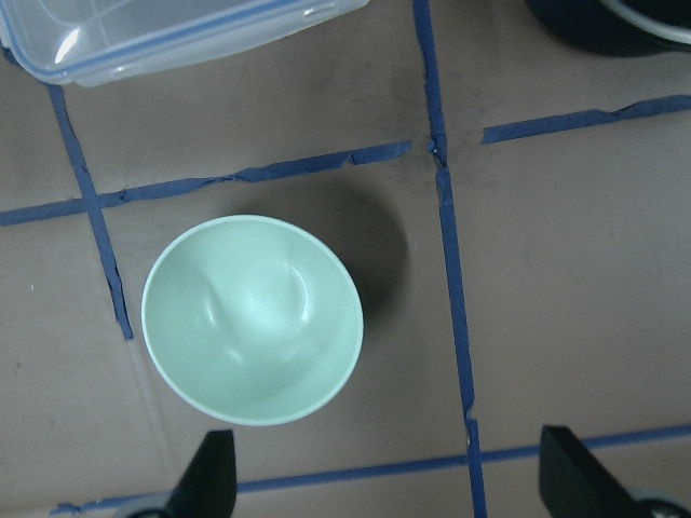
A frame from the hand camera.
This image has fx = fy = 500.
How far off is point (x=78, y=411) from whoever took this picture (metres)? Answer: 0.38 metres.
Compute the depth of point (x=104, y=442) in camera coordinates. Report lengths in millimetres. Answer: 390 millimetres.
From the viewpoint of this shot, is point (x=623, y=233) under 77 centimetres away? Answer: Yes.
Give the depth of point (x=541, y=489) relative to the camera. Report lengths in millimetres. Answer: 145 millimetres.
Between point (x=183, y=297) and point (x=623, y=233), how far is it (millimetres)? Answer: 298 millimetres.
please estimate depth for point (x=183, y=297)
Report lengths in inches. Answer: 13 inches.
